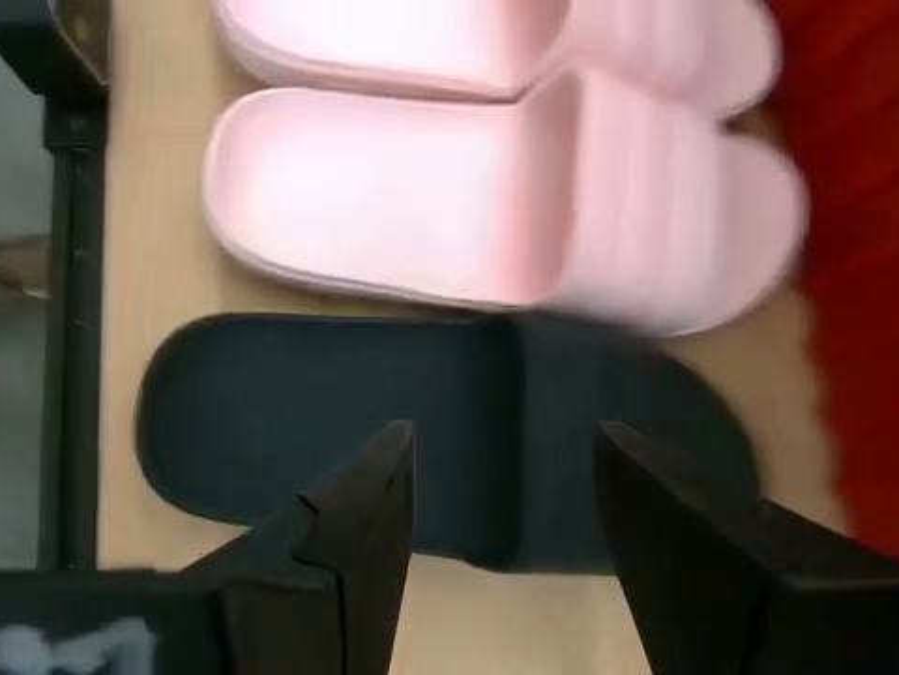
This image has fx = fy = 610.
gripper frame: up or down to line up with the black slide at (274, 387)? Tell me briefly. Shift down.
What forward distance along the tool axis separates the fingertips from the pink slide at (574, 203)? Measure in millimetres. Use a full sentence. Looking down the gripper's axis, the fingertips are behind the pink slide at (574, 203) by 121 millimetres.
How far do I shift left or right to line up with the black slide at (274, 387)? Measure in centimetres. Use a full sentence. Centering the tool tip on the black slide at (274, 387) calls for a sideways translation of 7.1 centimetres left.
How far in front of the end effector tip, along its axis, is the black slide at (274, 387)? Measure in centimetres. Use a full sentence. The approach depth from the fingertips to the black slide at (274, 387) is about 10.0 centimetres.
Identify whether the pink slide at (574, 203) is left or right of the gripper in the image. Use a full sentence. In the photo, the pink slide at (574, 203) is found to the right of the gripper.
